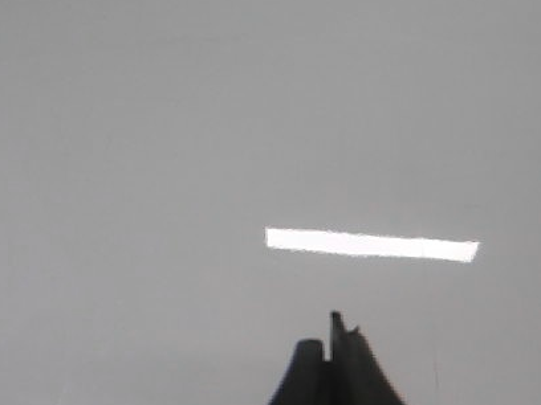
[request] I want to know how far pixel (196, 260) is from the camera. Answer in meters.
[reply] roughly 0.368 m
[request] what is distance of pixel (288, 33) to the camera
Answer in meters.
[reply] roughly 0.389 m
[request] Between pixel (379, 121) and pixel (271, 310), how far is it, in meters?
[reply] roughly 0.125 m
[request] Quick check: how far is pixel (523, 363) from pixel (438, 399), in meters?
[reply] roughly 0.050 m
